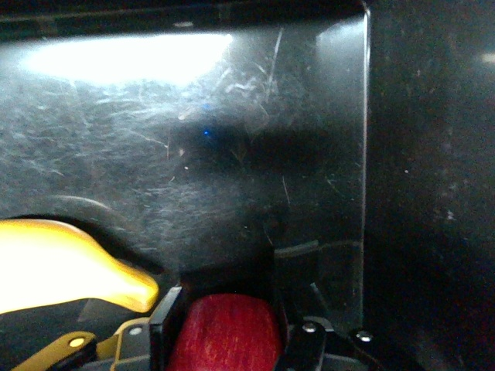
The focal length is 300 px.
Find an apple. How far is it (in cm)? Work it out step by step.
Position in the image: (224, 334)
Endpoints: (180, 331), (278, 331)
Size in the image = 278 - 180 = 98 px
True size: about 4.2 cm
Depth = focal length * true size / size in the image = 300 * 4.2 / 98 = 12.9 cm
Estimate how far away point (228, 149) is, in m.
0.150
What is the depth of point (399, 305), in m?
0.150
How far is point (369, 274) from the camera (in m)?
0.175
